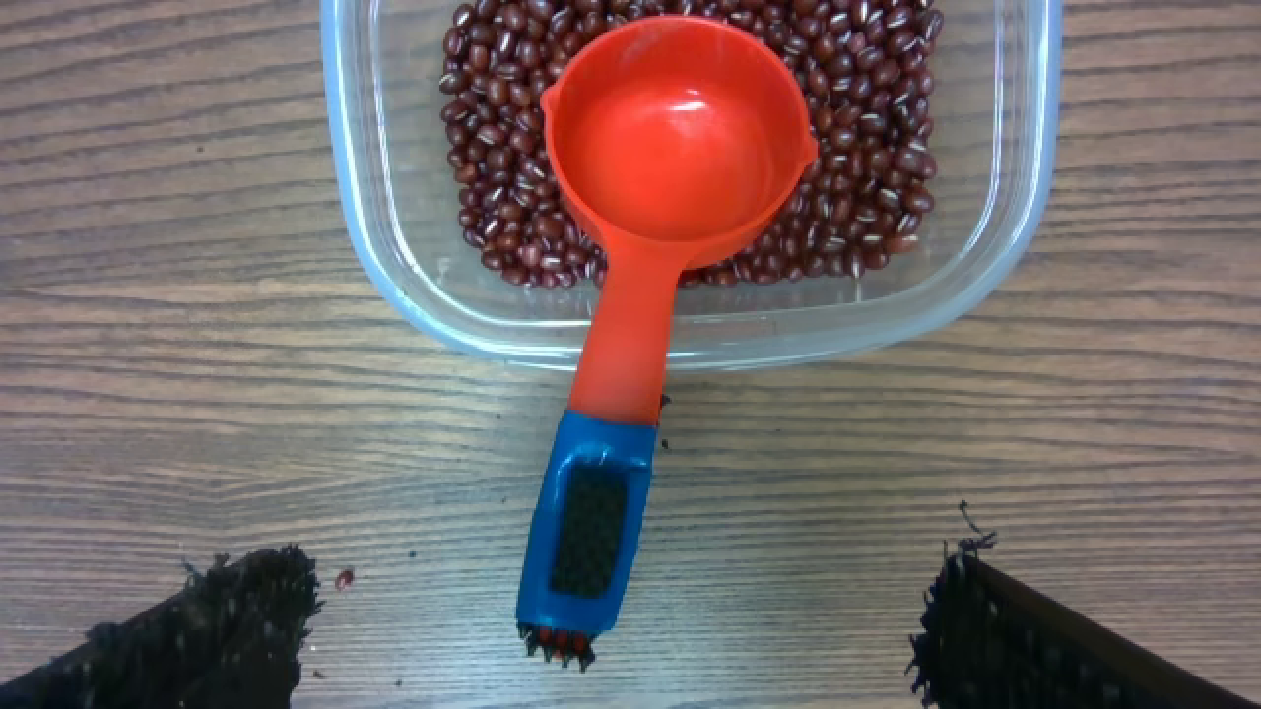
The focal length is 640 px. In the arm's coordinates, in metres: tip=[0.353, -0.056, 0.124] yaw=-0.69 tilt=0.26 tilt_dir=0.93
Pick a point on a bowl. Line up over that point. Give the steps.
Bowl: at (745, 325)
Spot straight below the gripper: (627, 481)
Gap right in the image ≈ 0.028 m
Gap up in the image ≈ 0.031 m
Image right, in the arm's axes = (cos(yaw), sin(yaw)) = (cos(-0.69), sin(-0.69)) = (0.771, -0.637)
Image up, in the arm's axes = (-sin(yaw), cos(yaw)) = (0.637, 0.771)
Move = gap right · image right + gap up · image up = 0.028 · (0.771, -0.637) + 0.031 · (0.637, 0.771) = (0.041, 0.006) m
Target = tip + move = (0.353, -0.056) + (0.041, 0.006) = (0.394, -0.050) m
Distance to move = √(0.041² + 0.006²) = 0.041 m
Already lined up (within 0.02 m)? 0.041 ≥ 0.02, so no
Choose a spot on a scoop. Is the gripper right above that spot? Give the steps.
Scoop: at (680, 144)
Spot straight below the gripper: (627, 481)
Gap right in the image ≈ 0.012 m
Gap up in the image ≈ 0.076 m
Image right, in the arm's axes = (cos(yaw), sin(yaw)) = (cos(-0.69), sin(-0.69)) = (0.771, -0.637)
Image up, in the arm's axes = (-sin(yaw), cos(yaw)) = (0.637, 0.771)
Move = gap right · image right + gap up · image up = 0.012 · (0.771, -0.637) + 0.076 · (0.637, 0.771) = (0.058, 0.051) m
Target = tip + move = (0.353, -0.056) + (0.058, 0.051) = (0.411, -0.005) m
Distance to move = √(0.058² + 0.051²) = 0.077 m
Lined up (within 0.02 m)? 0.077 ≥ 0.02, so no
